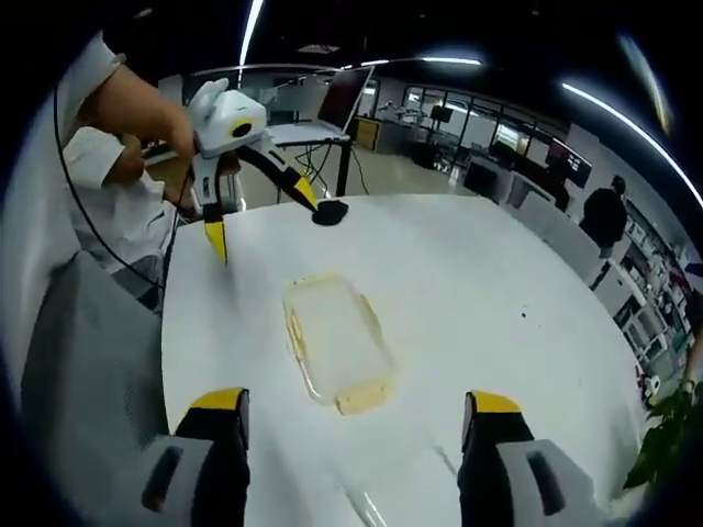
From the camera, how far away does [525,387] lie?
25.2cm

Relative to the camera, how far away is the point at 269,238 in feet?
1.361

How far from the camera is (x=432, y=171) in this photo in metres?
3.989

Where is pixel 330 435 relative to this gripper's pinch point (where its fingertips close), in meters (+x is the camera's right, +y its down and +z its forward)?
(-0.034, 0.103, 0.067)

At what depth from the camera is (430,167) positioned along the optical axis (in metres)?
4.227

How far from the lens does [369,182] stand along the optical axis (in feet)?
9.167

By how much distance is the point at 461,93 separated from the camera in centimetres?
339.5

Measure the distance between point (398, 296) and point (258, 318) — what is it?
0.683ft

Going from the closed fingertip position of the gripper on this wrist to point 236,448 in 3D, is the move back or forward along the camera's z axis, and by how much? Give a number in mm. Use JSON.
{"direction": "back", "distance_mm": 67}

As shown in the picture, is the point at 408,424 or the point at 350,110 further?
the point at 350,110

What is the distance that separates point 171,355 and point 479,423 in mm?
318

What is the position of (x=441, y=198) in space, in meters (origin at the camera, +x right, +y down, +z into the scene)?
(0.312, -0.286, 0.741)

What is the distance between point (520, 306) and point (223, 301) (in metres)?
0.536

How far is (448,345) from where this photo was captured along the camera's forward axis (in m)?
0.298

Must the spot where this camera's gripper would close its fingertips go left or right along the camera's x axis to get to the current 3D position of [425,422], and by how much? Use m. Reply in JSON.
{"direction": "right", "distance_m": 0.071}

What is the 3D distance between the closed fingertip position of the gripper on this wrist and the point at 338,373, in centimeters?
13.4

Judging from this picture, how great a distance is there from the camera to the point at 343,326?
0.297 metres

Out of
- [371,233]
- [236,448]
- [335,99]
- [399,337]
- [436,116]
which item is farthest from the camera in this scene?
[436,116]

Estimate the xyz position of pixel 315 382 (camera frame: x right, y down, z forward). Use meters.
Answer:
(-0.041, 0.115, 0.236)

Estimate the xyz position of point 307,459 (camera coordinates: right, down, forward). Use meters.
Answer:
(-0.045, 0.177, 0.172)

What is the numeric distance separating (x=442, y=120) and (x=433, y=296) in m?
4.893

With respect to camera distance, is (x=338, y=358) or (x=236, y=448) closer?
(x=236, y=448)

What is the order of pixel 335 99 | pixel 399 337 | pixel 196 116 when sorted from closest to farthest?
pixel 196 116
pixel 399 337
pixel 335 99

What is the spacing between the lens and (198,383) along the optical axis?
20.2 cm

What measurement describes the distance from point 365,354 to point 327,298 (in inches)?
3.94

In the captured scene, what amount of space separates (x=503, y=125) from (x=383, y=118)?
2.848 meters

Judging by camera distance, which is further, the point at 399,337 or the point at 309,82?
the point at 309,82
